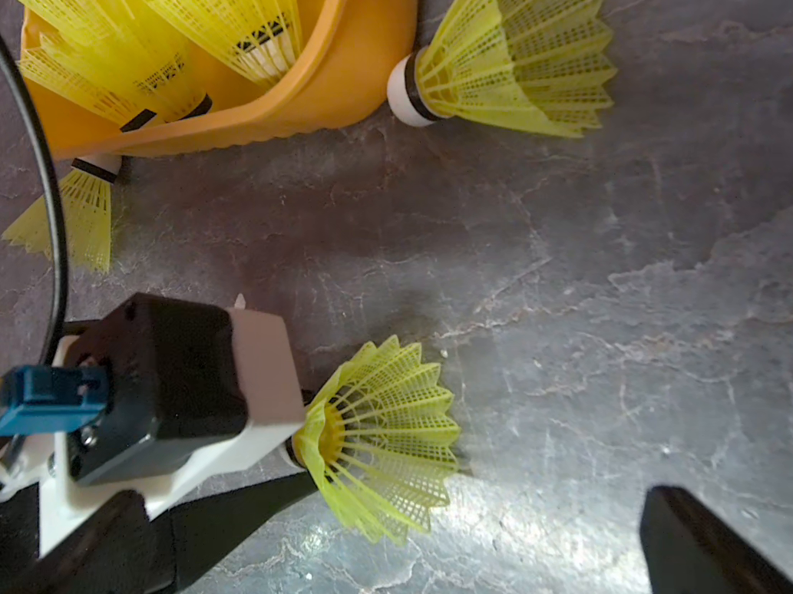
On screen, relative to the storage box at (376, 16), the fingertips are lower.
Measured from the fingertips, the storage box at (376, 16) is 15.1cm away.
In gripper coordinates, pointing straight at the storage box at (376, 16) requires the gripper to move up.
